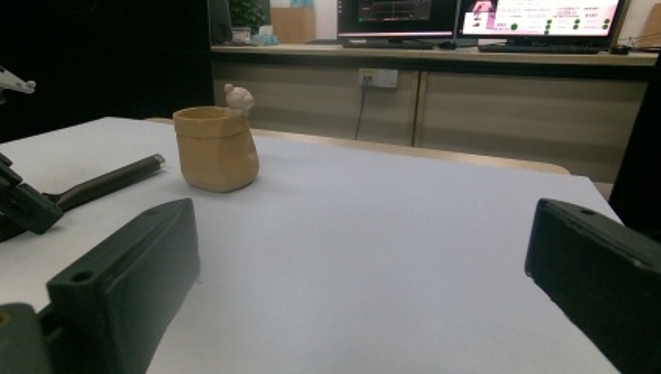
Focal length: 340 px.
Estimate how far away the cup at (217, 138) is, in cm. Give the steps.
Actual size: about 7.4 cm
Edges: (178, 142), (251, 136)
Size in pixels = sqrt((251 - 178)^2 + (142 - 136)^2) = 73 px
Depth = focal length * actual size / size in pixels = 340 * 7.4 / 73 = 34.5 cm
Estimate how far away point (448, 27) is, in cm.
161.3
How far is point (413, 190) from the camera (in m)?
0.360
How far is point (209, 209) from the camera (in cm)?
32.5
